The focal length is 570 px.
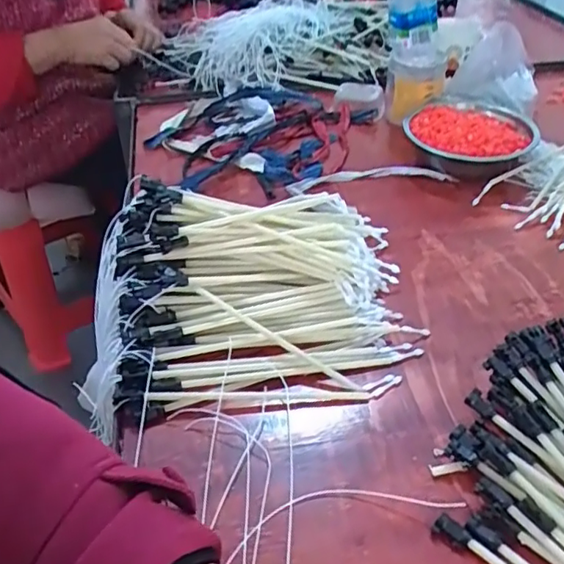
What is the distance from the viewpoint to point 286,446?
423mm

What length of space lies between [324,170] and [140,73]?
517mm

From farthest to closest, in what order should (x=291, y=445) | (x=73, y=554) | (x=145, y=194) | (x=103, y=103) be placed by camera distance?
(x=103, y=103) > (x=145, y=194) > (x=291, y=445) > (x=73, y=554)

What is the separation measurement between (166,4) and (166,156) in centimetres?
70.6

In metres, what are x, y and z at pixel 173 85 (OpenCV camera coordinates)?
(-0.183, -0.333, 0.961)

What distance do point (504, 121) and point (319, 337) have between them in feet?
1.470

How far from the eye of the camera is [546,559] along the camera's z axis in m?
0.350

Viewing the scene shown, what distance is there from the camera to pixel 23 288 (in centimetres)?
131.8

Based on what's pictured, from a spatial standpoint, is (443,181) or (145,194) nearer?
(145,194)

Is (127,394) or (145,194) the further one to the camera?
(145,194)

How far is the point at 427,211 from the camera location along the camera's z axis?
0.664 metres

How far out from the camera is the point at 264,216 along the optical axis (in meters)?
0.528

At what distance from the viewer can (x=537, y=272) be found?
1.889ft

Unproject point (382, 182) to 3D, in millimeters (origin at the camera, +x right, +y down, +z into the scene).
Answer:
(126, -125, 711)

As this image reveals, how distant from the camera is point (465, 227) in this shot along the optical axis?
0.641 m

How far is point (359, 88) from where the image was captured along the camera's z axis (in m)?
0.875

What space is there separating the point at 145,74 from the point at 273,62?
29.7 cm

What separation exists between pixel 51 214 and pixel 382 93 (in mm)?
736

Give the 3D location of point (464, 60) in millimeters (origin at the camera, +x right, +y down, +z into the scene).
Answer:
(277, -336, 861)

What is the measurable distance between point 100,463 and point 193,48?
2.931 ft

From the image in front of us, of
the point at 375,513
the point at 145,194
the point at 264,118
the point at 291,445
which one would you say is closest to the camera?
the point at 375,513

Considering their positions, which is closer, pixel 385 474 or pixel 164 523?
pixel 164 523

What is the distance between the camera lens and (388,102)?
33.56 inches
